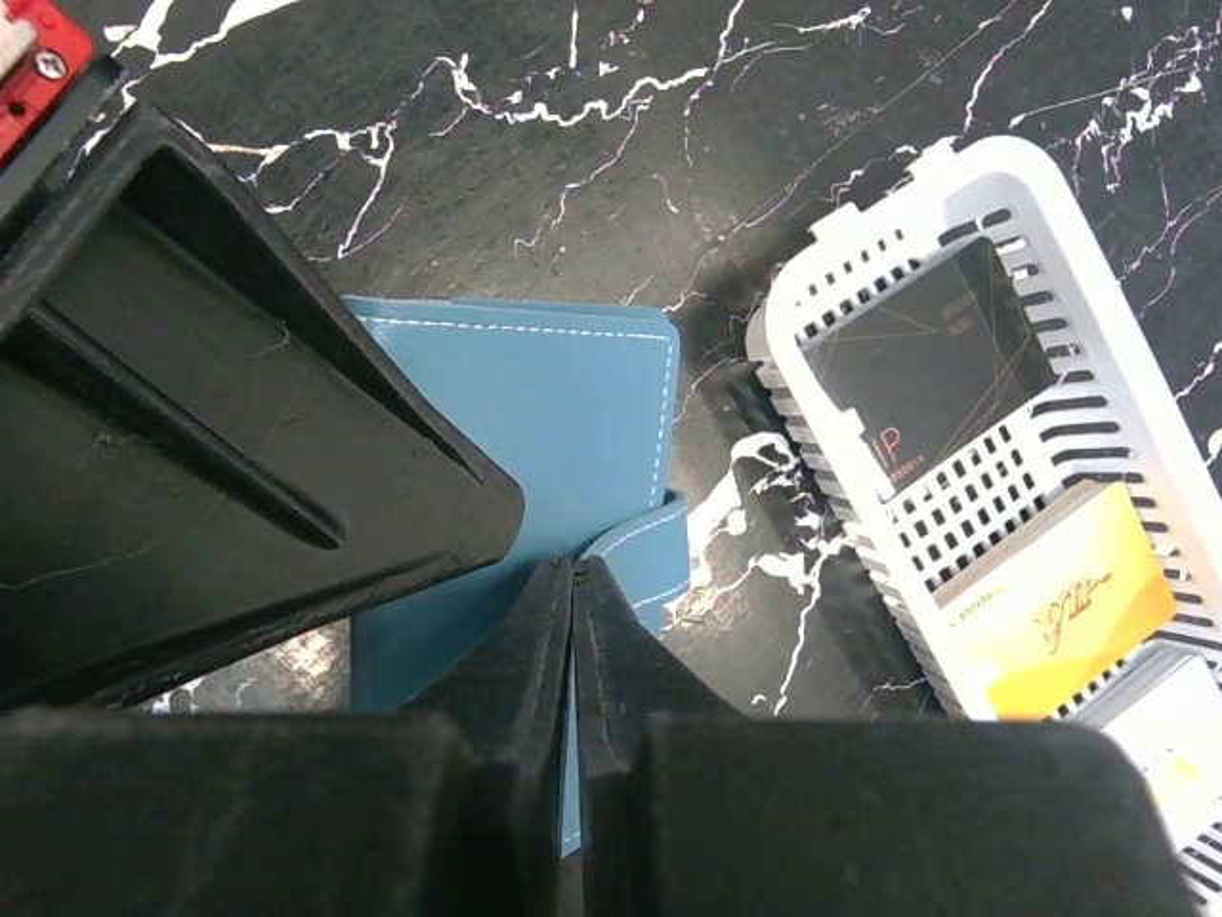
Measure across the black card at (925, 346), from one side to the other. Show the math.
Real span ≈ 5.4 cm
Opposite edges: (892, 292), (980, 433)
Span in pixels = √((980 - 892)² + (433 - 292)²) = 166 px
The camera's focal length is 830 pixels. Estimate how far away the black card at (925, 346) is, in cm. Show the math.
Distance from the camera = focal length × real span / span in pixels = 830 × 5.4 / 166 = 27.0 cm
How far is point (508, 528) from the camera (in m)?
0.136
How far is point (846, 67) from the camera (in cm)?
26.6
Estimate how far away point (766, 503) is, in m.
0.266
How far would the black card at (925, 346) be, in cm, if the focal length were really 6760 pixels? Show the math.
Distance from the camera = focal length × real span / span in pixels = 6760 × 5.4 / 166 = 219.9 cm
